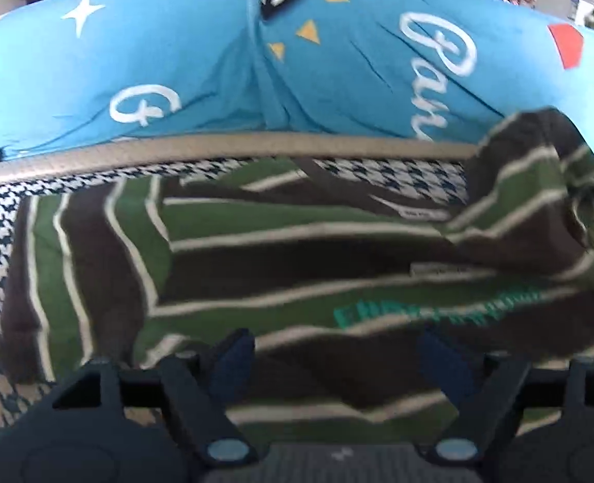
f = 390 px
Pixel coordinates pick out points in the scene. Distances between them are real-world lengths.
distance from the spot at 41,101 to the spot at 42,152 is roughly 56 mm
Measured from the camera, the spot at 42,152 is 351 mm away.
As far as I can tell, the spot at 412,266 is 233 mm from the camera.
